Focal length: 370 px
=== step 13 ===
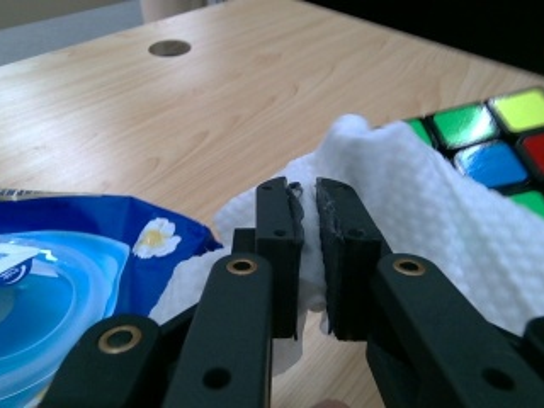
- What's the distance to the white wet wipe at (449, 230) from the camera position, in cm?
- 10.1 centimeters.
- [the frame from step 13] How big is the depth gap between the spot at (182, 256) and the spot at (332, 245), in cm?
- 7.2 centimeters.
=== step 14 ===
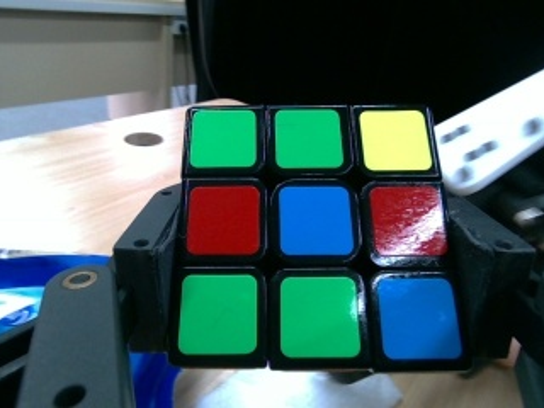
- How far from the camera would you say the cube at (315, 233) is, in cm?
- 8.2 centimeters.
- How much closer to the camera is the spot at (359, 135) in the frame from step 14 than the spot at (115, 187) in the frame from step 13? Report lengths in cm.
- 16.6 centimeters.
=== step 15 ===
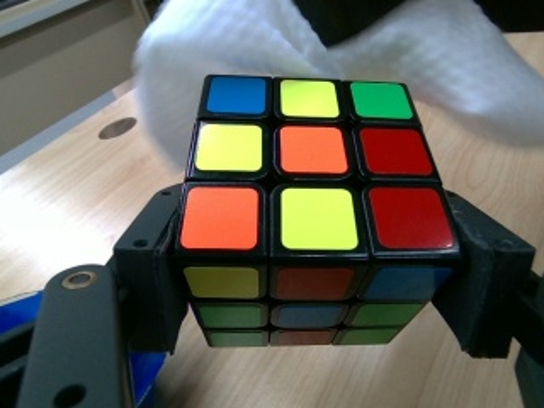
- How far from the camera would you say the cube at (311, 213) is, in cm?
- 7.1 centimeters.
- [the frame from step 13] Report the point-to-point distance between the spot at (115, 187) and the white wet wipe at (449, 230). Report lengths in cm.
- 22.4 centimeters.
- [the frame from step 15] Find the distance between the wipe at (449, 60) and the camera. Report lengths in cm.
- 11.0 centimeters.
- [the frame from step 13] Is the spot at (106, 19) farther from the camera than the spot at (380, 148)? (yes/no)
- Yes.
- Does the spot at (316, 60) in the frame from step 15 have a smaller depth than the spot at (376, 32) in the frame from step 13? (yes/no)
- Yes.
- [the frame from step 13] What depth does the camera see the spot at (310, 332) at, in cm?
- 18.9 centimeters.
